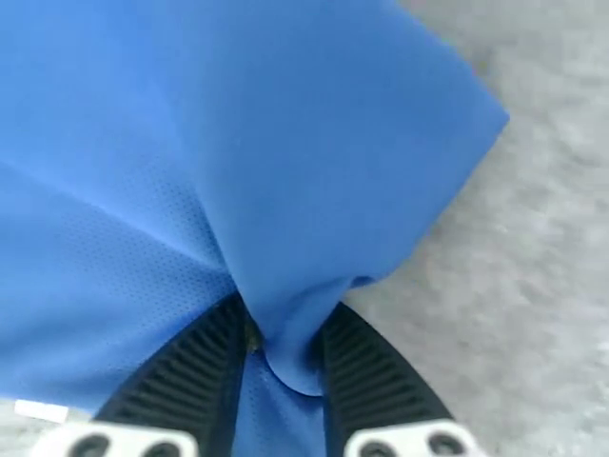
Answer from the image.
What is the distance between the camera and the point at (523, 282), in mm? Answer: 119 millimeters
Which is the closer of the two, the point at (561, 155) or the point at (443, 365)? Answer: the point at (561, 155)
Say which is nearer to the lens: the point at (561, 344) or the point at (400, 14). Answer: the point at (400, 14)
What's the depth to the point at (580, 277), in mm? Answer: 117 millimeters
